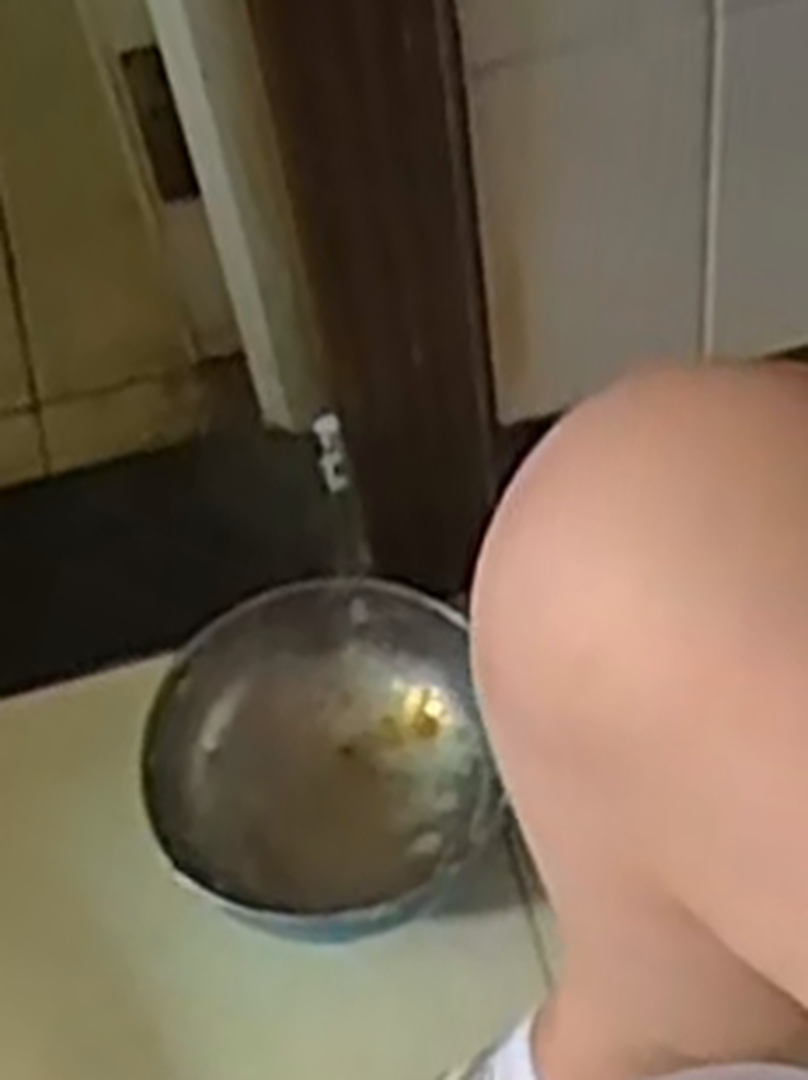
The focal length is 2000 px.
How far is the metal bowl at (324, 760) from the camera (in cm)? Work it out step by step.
Edge pixels: (141, 771), (498, 774)
Actual size ≈ 14.7 cm
Apparent size = √((498 - 141)² + (774 - 771)²) = 357 px
Depth = focal length · actual size / apparent size = 2000 · 14.7 / 357 = 82.4 cm
